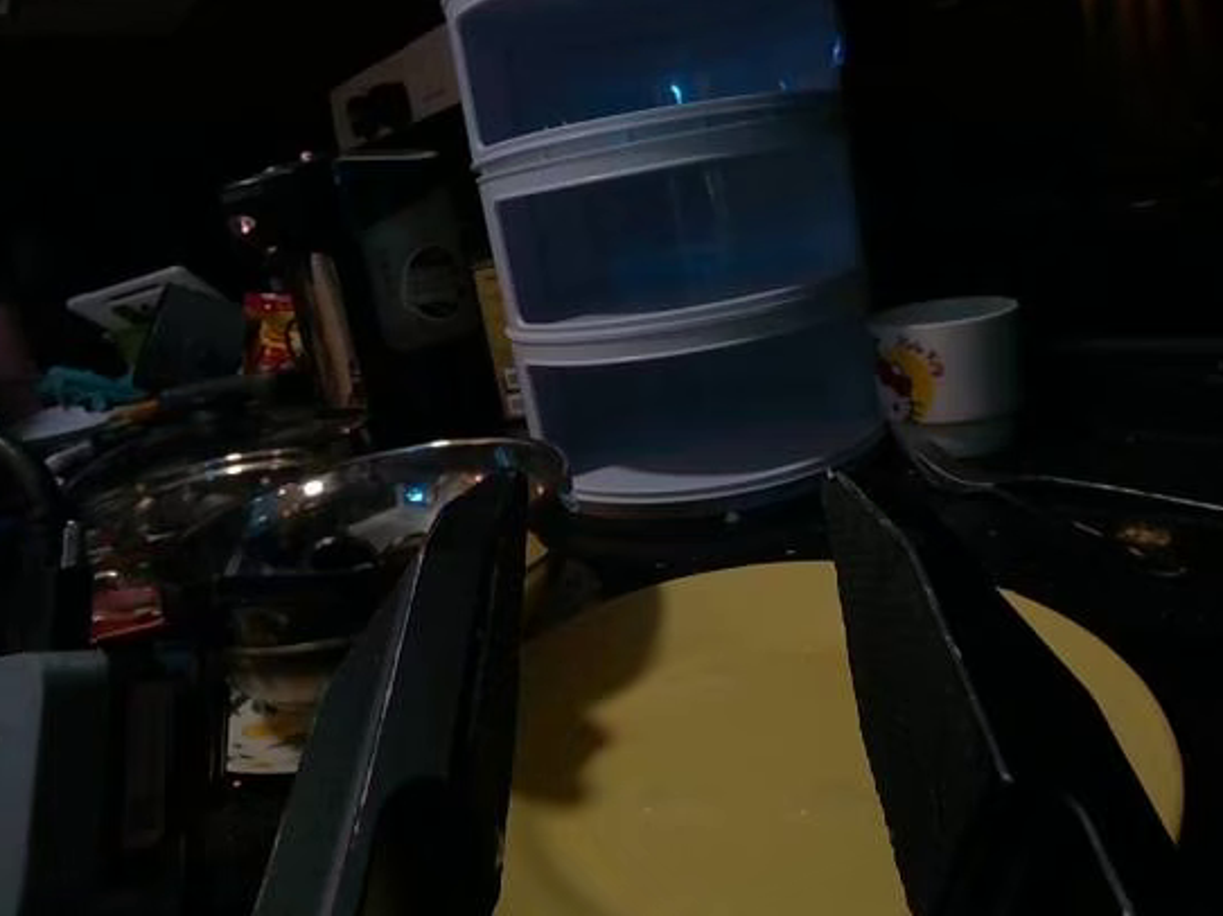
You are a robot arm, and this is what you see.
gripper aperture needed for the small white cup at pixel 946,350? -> Approximately 7.4 cm.
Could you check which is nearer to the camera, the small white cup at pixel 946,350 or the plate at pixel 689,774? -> The plate is closer.
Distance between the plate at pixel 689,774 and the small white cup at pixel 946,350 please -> roughly 30.5 cm
